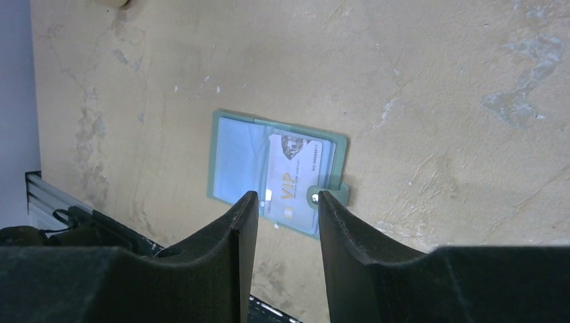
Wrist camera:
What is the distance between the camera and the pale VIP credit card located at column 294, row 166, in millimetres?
Roughly 284 millimetres.
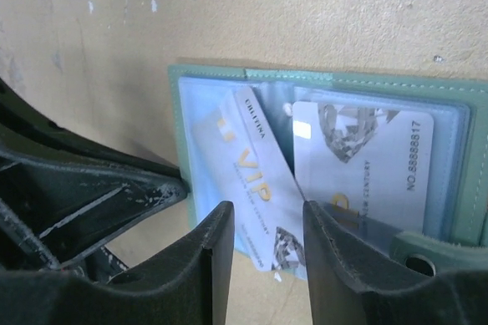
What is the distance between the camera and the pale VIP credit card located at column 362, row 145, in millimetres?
Roughly 134 millimetres.
